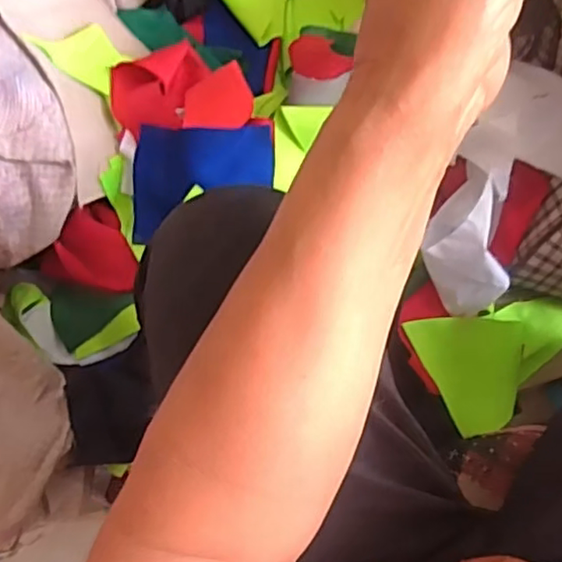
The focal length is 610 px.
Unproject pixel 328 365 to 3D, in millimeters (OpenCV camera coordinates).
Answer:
(17, 31, 220)

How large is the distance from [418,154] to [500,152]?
15.51 inches

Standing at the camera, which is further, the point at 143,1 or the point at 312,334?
the point at 143,1

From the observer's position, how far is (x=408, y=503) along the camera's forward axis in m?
0.33

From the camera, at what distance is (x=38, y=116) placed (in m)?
0.52

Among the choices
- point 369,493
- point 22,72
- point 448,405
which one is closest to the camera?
point 369,493

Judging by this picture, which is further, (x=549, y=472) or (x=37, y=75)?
(x=37, y=75)

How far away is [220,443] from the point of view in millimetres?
220

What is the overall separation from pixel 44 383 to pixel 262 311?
0.38m

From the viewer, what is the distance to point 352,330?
0.22m

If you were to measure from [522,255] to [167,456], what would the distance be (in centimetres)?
47.8

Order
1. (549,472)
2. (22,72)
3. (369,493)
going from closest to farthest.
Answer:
(369,493) → (549,472) → (22,72)

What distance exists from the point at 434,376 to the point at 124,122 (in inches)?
15.63

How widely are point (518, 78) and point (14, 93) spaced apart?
427 millimetres

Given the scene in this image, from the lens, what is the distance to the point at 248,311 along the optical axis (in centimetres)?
22.3

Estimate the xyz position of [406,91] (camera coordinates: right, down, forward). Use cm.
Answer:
(3.8, -5.5, 19.0)

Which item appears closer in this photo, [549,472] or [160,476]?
[160,476]

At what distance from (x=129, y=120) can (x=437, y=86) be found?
0.48 metres

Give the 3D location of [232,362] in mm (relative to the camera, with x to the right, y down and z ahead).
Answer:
(-17, 30, 221)

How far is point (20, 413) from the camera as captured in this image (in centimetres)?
50.4

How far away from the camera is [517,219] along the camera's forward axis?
23.79 inches

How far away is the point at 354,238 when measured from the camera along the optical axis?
208 millimetres

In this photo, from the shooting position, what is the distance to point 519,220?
1.980 ft
